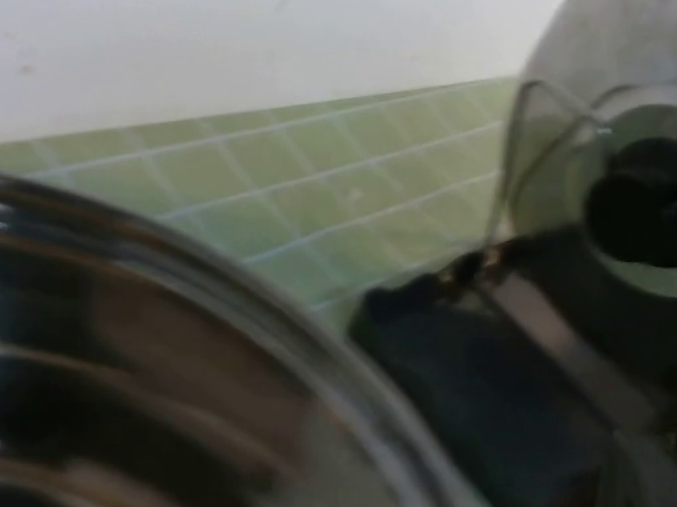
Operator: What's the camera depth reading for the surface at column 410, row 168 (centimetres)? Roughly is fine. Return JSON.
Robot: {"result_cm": 59}
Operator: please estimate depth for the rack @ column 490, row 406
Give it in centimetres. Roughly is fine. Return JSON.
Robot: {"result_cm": 40}
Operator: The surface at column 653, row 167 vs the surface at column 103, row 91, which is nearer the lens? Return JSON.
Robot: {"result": "surface at column 653, row 167"}
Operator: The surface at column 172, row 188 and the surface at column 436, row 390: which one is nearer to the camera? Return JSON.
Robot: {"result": "surface at column 436, row 390"}
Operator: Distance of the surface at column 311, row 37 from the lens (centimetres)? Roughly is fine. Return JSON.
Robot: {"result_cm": 53}
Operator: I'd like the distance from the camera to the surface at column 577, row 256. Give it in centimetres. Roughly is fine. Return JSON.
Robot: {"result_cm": 40}
